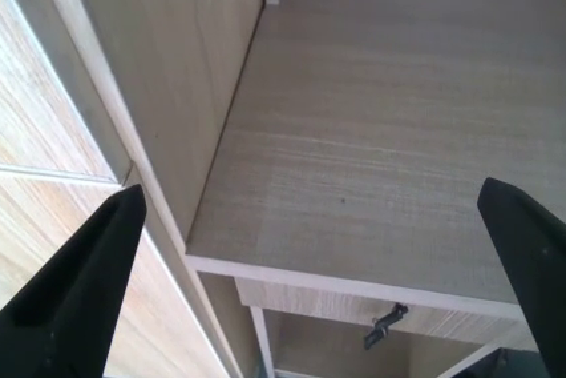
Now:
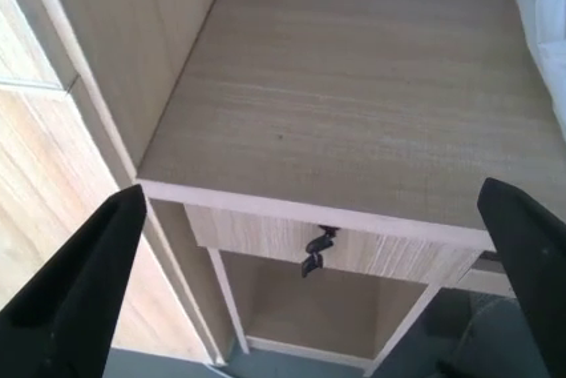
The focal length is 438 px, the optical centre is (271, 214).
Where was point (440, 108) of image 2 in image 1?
[517, 163]
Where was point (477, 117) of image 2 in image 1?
[560, 174]
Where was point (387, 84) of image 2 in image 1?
[454, 134]
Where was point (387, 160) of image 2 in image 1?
[465, 228]
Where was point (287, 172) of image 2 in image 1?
[355, 244]
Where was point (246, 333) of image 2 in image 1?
[275, 367]
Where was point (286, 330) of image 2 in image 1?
[316, 363]
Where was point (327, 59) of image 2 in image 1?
[385, 104]
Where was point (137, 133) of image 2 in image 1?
[186, 204]
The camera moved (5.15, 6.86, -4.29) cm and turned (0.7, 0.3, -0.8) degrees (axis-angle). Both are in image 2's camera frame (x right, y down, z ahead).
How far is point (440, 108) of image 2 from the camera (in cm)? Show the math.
Match in image 1: (517, 163)
Lens distortion: small
With the camera's turn undone = (517, 163) rotated by (-0.7, -0.3, 0.8) degrees = (514, 172)
Parallax in x = 514 - 440 = 74 px
Pixels from centre = 514 - 271 = 243 px
Depth = (focal length * move right - pixels from centre * move ahead) / parallax = (438 * 5.15 - 243 * (-4.29)) / 74 = (2255.7 - (-1042.47)) / 74 = 3298.17 / 74 = 44.6 cm
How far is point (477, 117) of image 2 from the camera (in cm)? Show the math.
Match in image 1: (560, 174)
Lens distortion: small
With the camera's turn undone = (560, 174) rotated by (-0.7, -0.3, 0.8) degrees = (557, 184)
Parallax in x = 557 - 477 = 80 px
Pixels from centre = 557 - 271 = 286 px
Depth = (focal length * move right - pixels from centre * move ahead) / parallax = (438 * 5.15 - 286 * (-4.29)) / 80 = (2255.7 - (-1226.94)) / 80 = 3482.64 / 80 = 43.5 cm
